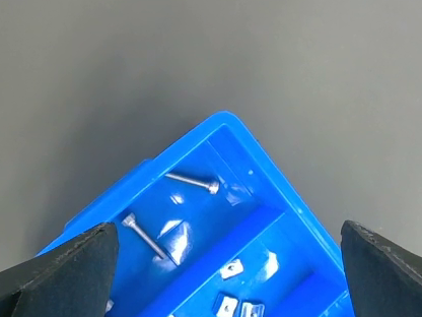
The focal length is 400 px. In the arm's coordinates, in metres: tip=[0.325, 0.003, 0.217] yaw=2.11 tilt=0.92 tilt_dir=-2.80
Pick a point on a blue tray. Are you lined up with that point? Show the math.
Blue tray: pixel (225, 121)
Going straight down, the gripper lands at: (173, 209)
Offset right in the picture ≈ 0.027 m
Offset up in the picture ≈ 0.062 m
Picture right, in the arm's axes = (cos(yaw), sin(yaw)) = (cos(2.11), sin(2.11)) = (-0.513, 0.858)
Picture up, in the arm's axes = (-sin(yaw), cos(yaw)) = (-0.858, -0.513)
Move = offset right × picture right + offset up × picture up = 0.027 × (-0.513, 0.858) + 0.062 × (-0.858, -0.513) = (-0.067, -0.009) m
New position = tip + move = (0.325, 0.003) + (-0.067, -0.009) = (0.258, -0.006) m
Distance to move = √((-0.067)² + (-0.009)²) = 0.068 m
Lined up (within 0.02 m)? 0.068 ≥ 0.02, so no
